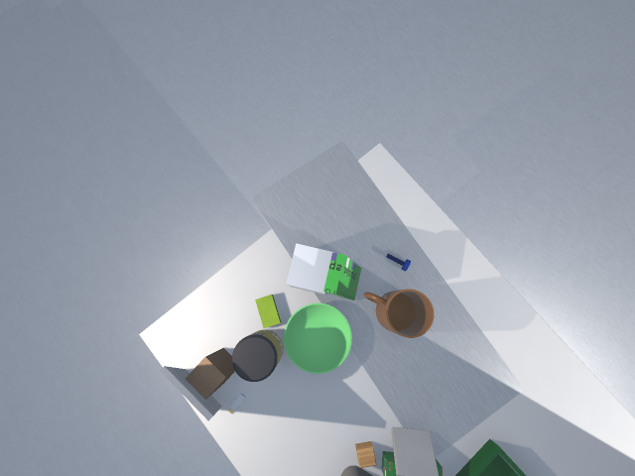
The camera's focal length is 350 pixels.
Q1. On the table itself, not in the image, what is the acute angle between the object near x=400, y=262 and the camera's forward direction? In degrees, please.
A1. 62

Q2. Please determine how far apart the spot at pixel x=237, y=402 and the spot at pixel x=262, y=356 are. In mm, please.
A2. 154

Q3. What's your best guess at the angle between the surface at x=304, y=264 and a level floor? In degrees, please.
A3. 0

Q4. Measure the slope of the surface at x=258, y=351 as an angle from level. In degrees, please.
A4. 0

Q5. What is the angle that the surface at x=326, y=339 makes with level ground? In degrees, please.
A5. 0

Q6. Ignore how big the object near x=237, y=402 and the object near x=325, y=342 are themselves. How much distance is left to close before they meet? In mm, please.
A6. 115

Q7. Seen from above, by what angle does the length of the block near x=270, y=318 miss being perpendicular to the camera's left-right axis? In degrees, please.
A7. 18

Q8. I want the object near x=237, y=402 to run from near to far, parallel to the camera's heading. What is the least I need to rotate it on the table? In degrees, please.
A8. 38

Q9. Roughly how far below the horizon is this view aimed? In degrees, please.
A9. 80

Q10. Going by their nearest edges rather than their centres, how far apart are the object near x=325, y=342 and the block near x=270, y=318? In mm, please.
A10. 16

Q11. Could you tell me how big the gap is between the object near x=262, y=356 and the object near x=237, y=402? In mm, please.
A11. 52

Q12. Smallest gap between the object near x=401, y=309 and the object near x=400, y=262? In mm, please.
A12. 39

